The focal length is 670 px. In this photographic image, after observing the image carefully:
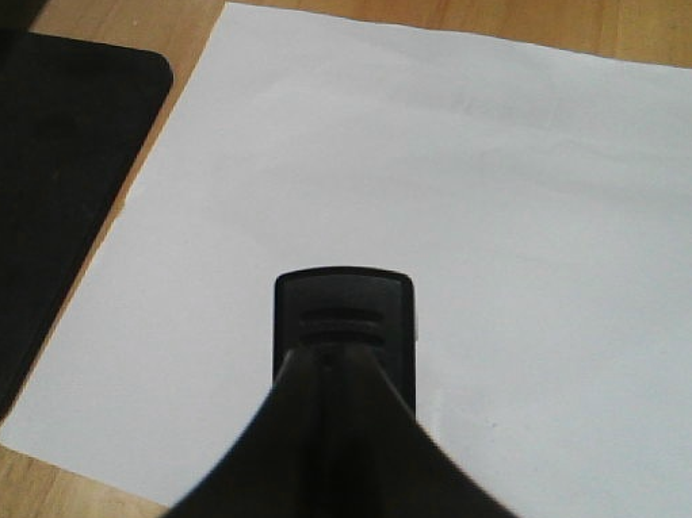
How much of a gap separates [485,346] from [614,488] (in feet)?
0.18

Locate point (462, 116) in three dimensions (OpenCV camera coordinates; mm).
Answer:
(48, -58, 275)

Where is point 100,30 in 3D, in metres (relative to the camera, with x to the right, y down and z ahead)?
(-0.127, -0.118, 0.338)

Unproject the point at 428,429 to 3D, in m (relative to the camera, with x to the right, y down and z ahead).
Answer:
(0.027, 0.055, 0.221)

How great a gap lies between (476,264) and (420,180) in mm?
42

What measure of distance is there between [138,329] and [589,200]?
175 millimetres

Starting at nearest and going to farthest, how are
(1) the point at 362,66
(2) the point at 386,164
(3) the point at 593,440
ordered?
(3) the point at 593,440 < (2) the point at 386,164 < (1) the point at 362,66

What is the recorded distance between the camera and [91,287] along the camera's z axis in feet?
0.87

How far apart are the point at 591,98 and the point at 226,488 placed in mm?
242

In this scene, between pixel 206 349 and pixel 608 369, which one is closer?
pixel 608 369

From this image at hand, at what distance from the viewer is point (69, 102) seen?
0.31m

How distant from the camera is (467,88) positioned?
0.28 m

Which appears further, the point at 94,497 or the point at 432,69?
the point at 432,69

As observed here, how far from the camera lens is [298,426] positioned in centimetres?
8.8

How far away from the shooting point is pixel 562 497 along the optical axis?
0.21 meters

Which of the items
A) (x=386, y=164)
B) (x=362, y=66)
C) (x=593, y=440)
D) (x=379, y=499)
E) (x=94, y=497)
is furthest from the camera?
(x=362, y=66)

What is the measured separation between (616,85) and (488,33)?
5.9 cm

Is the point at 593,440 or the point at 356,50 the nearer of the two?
the point at 593,440

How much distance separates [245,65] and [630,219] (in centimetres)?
18.0

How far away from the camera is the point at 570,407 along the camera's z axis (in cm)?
21.7

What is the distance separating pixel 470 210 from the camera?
254 mm

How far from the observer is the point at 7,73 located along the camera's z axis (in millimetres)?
323

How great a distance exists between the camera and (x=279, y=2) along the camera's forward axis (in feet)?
1.08
